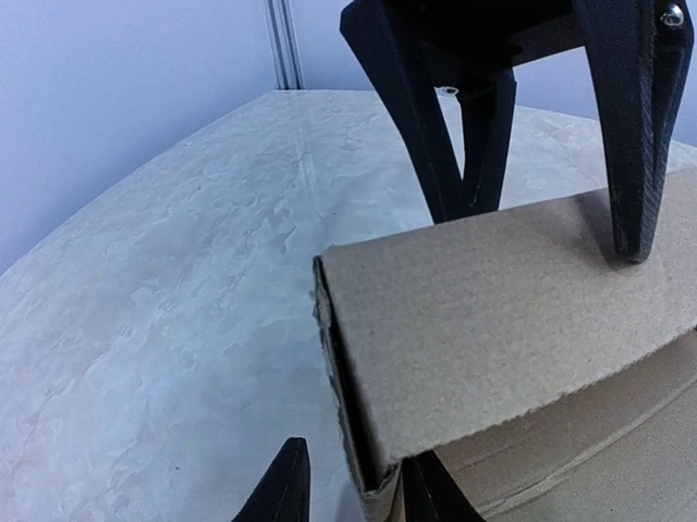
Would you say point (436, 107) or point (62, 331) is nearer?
point (436, 107)

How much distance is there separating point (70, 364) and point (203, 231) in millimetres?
133

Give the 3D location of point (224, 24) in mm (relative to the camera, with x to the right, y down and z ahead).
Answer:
(-178, -338, 456)

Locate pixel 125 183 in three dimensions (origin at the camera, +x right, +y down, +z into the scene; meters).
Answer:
(-0.244, -0.086, 0.365)

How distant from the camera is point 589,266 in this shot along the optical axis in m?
0.067

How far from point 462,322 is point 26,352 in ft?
0.890

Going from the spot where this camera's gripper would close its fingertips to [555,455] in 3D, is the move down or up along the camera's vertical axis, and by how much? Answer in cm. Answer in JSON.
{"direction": "down", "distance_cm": 2.0}

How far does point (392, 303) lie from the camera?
0.069 meters

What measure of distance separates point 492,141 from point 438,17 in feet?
0.142

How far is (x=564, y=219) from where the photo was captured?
80 millimetres

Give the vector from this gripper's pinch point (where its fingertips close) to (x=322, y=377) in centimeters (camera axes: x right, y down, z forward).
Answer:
(-1.3, 0.0, 6.9)

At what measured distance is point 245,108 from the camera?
49.5 centimetres

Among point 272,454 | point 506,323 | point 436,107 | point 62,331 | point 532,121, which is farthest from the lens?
point 532,121

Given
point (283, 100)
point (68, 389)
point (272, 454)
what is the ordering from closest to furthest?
point (272, 454) → point (68, 389) → point (283, 100)

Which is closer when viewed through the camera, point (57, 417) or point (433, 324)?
point (433, 324)

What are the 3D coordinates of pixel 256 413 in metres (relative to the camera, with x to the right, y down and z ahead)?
(-0.040, 0.065, 0.152)

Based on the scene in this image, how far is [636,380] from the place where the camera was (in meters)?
0.128

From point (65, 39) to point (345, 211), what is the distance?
0.355m

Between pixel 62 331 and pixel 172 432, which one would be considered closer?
pixel 172 432

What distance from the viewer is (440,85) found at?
120 millimetres

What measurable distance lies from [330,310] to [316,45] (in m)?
0.594

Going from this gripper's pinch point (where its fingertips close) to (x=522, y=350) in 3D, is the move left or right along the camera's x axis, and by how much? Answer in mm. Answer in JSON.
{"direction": "right", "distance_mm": 27}

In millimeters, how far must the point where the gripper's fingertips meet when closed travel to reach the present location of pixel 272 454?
59

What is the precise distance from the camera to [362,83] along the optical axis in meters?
0.543

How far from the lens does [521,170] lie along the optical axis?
0.281m

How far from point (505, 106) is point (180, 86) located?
0.451 meters

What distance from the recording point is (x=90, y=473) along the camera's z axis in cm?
12.9
